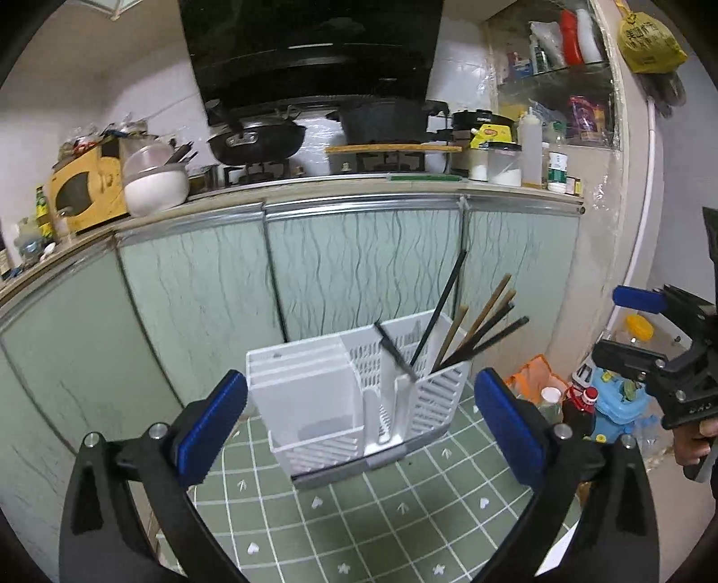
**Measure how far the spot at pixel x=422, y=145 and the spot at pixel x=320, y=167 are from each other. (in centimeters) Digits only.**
51.5

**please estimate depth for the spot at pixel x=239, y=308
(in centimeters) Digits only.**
64.5

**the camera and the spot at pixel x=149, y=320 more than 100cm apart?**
No

